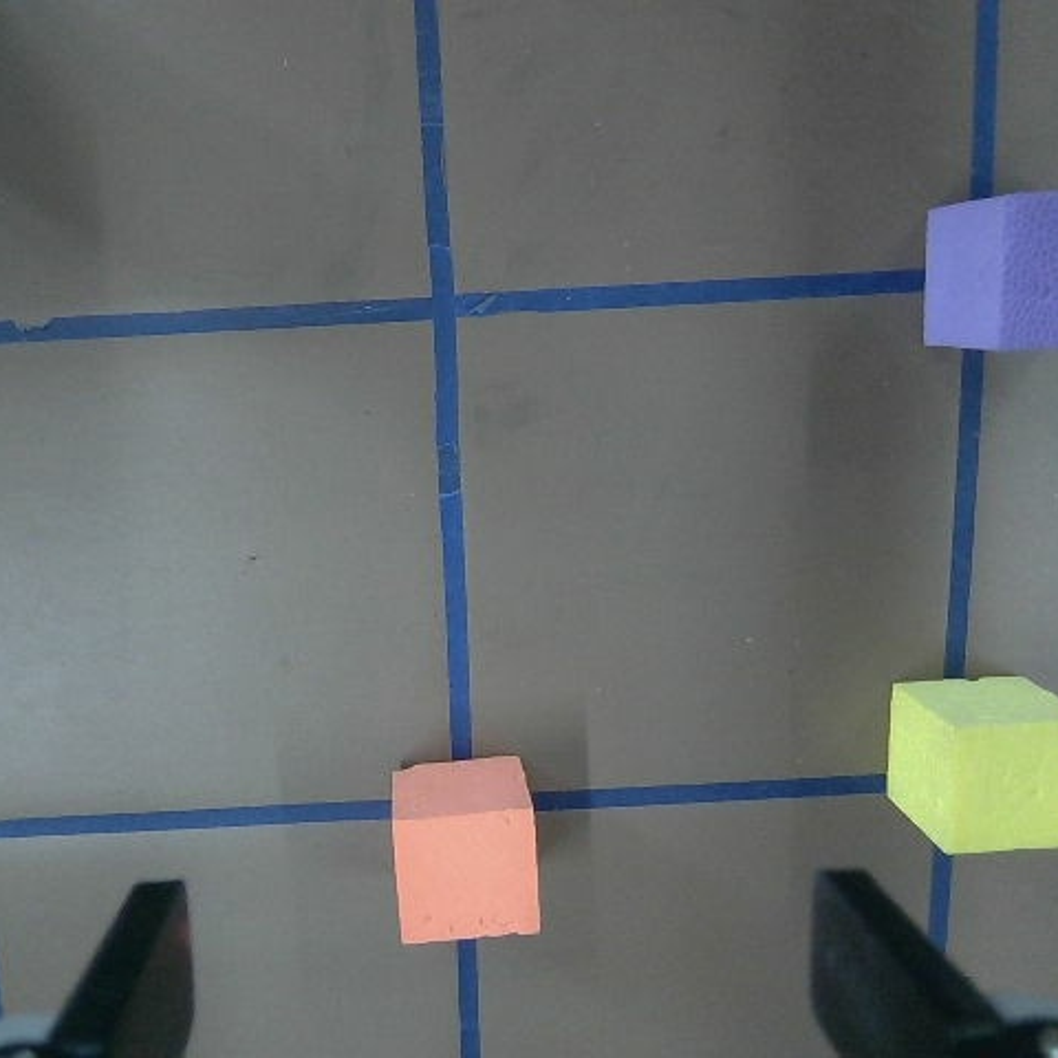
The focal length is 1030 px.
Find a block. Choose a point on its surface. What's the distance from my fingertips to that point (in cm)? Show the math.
Where the fingertips would meet: at (494, 898), depth ≈ 16.0 cm
Block: at (990, 754), depth ≈ 42.5 cm
Forward = object depth - fingertip depth = 42.5 - 16.0 = 26.5 cm
Right of the fingertips ≈ 22.6 cm
Down from the fingertips ≈ 3.6 cm
Straight-line distance = √(forward² + right² + down²) = √(26.5² + 22.6² + 3.6²) = 35.0 cm
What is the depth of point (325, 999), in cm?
51.4
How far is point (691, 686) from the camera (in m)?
0.482
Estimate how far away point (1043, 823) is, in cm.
42.9
